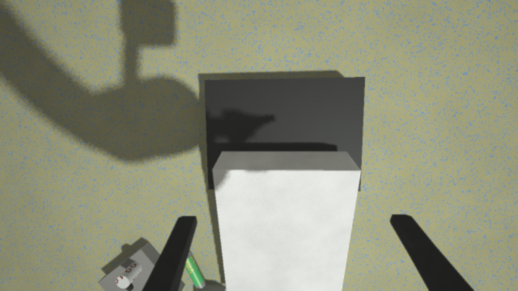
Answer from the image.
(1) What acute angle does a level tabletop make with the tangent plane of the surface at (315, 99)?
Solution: 0°.
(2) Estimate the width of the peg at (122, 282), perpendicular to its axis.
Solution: 1.2 centimeters.
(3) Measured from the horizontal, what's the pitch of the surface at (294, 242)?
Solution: 16°.
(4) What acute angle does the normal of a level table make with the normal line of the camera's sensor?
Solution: 7°.
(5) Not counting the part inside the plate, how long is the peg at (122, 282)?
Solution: 2.0 centimeters.
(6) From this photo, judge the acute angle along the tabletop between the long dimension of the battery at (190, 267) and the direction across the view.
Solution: 65°.
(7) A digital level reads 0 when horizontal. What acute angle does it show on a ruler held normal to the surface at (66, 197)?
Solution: 90°.
